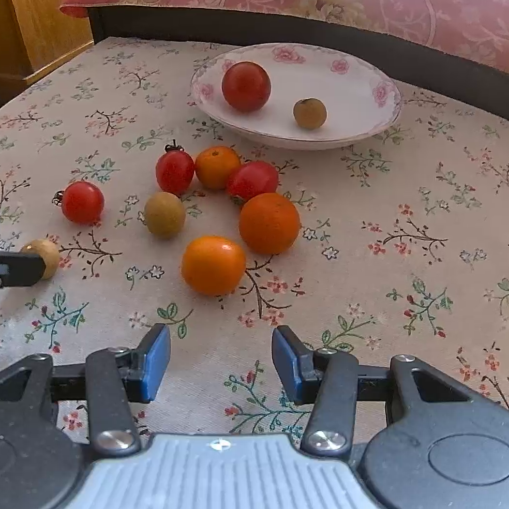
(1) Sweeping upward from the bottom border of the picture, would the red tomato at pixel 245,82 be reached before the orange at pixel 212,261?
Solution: no
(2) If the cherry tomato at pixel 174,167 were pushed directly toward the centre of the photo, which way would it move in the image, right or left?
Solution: right
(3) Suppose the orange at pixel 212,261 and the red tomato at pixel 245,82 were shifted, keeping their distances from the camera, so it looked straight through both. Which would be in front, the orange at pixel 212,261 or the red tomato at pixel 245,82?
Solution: the orange
